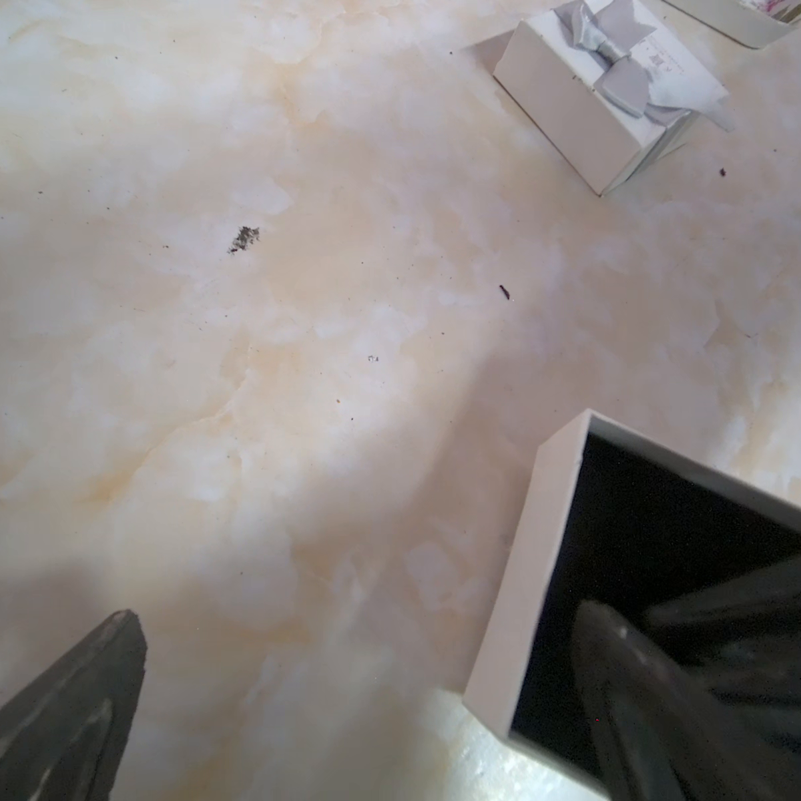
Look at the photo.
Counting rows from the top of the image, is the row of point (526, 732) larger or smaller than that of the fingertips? larger
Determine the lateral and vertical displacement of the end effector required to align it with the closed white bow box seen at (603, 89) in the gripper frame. 10.3 centimetres right; 10.5 centimetres up
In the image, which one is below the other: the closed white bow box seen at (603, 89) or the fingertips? the fingertips
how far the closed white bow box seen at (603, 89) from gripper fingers 21.3 centimetres
